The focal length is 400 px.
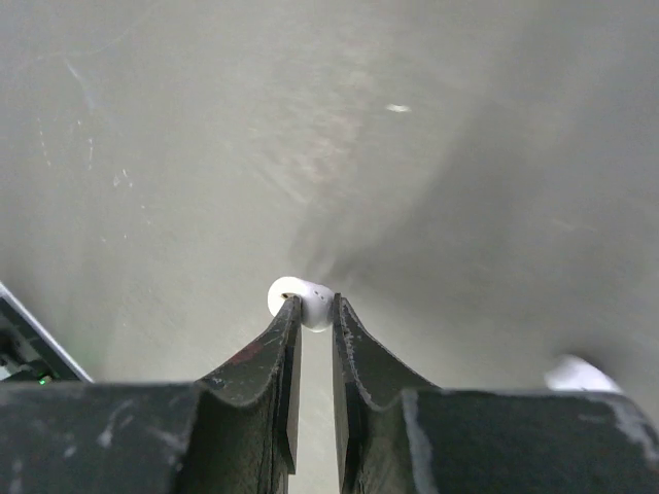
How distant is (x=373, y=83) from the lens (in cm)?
13.7

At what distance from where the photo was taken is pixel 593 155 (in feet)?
0.37

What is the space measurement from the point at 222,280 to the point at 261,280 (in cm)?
2.5

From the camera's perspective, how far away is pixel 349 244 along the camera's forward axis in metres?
0.16

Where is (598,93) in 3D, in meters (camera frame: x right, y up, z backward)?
(0.072, 0.042, -0.107)

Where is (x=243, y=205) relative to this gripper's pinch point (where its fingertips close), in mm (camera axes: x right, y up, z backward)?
(-35, 40, -32)

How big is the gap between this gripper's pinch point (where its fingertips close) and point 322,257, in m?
0.03

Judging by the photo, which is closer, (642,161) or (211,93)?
(642,161)

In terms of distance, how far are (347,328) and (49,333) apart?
0.33 m

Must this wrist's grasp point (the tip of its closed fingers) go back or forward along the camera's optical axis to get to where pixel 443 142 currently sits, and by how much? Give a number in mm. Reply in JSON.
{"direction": "back", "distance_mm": 18}

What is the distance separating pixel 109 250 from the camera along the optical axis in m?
0.25

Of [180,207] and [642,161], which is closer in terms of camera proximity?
[642,161]

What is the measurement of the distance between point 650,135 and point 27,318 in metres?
0.42

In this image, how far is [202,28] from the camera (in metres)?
0.17

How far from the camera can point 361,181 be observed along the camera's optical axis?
149 millimetres

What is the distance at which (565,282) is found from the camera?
0.410 ft

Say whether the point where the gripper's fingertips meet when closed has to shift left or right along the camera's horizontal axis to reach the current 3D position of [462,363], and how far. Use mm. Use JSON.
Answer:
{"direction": "right", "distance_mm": 54}

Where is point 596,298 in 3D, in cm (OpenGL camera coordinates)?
(8.2, -1.5, -12.2)

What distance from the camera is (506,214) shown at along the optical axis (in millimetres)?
128

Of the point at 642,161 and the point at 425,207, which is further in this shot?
the point at 425,207

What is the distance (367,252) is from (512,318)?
5.6cm

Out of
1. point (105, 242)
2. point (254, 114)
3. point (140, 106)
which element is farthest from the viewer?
point (105, 242)

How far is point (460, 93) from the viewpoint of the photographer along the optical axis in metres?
0.12

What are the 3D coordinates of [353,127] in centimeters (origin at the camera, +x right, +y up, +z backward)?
(0.9, 4.4, -14.5)

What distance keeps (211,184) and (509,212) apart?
5.05 inches

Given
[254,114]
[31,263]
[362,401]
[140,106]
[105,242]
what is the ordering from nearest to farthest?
[362,401]
[254,114]
[140,106]
[105,242]
[31,263]
